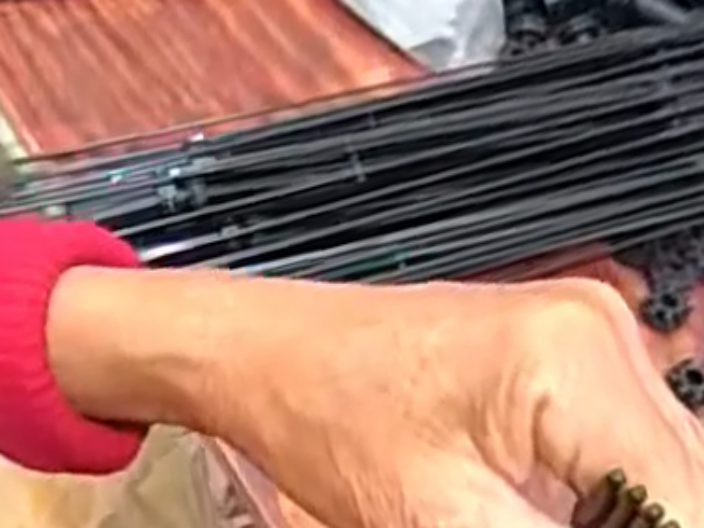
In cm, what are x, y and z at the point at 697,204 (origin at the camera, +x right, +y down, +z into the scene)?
(14.8, -2.6, 56.6)

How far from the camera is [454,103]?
1.902 ft

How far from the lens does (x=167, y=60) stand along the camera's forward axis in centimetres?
63.1

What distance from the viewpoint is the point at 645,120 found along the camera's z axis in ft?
1.884

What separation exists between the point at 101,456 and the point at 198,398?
5.4 centimetres

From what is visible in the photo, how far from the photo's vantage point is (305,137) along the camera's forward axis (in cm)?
55.9

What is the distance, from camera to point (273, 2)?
26.43 inches

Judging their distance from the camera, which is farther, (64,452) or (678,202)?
(678,202)

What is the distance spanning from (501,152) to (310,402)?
0.989 feet

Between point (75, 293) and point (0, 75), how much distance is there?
0.343 meters

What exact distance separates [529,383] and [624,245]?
0.321m

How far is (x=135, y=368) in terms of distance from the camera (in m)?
0.291

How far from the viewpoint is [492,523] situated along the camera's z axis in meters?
0.264

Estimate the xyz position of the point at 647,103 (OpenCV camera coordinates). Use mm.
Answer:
(130, -72, 577)

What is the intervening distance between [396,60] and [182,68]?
11.0cm

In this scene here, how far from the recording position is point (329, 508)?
27.7 cm

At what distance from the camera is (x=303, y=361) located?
10.97 inches

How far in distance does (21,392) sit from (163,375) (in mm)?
38

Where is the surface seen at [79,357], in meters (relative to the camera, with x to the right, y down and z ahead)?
(-0.065, 0.022, 0.296)
